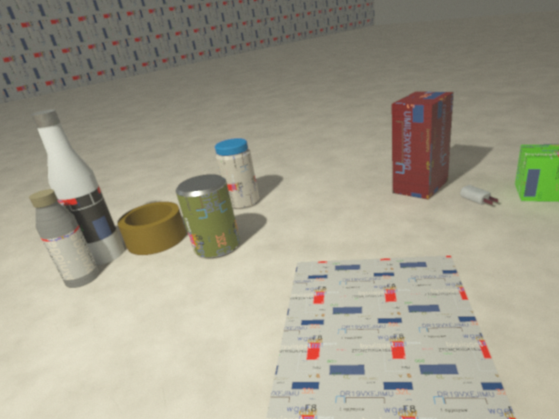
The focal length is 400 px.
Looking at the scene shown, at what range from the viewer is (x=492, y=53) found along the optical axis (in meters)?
1.971

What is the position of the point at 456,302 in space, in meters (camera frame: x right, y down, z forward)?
(0.203, 0.106, 0.435)

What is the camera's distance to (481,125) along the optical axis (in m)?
0.983

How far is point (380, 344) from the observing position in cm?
39.8

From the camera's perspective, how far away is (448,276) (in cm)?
47.8

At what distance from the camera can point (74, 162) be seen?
1.920 ft

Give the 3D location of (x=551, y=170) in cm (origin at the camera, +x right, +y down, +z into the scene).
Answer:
(41.4, -5.9, 58.1)

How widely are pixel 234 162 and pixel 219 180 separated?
125 millimetres

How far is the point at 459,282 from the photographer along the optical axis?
0.465 m

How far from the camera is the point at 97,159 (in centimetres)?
119.7

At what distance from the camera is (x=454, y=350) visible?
37.6 cm

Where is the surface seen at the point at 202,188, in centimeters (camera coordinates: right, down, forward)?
(-10.7, -2.8, 56.4)

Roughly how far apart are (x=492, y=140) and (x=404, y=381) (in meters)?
0.716

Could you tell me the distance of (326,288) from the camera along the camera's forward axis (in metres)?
0.495

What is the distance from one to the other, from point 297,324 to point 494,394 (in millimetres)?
207
